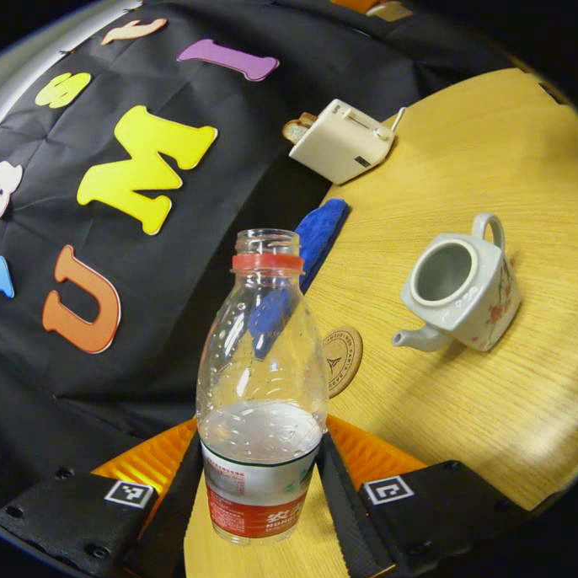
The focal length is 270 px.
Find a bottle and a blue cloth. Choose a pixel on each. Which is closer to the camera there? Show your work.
Bottle: at (262, 396), depth: about 9.3 cm
Blue cloth: at (319, 236), depth: about 47.2 cm
Comparison: 9.3 < 47.2
Closer: bottle
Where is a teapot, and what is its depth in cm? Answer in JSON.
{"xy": [464, 291], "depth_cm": 9.8}
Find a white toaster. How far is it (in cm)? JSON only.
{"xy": [343, 140], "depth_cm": 36.7}
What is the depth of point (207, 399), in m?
0.10
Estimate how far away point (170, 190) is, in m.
0.53
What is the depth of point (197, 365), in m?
0.70
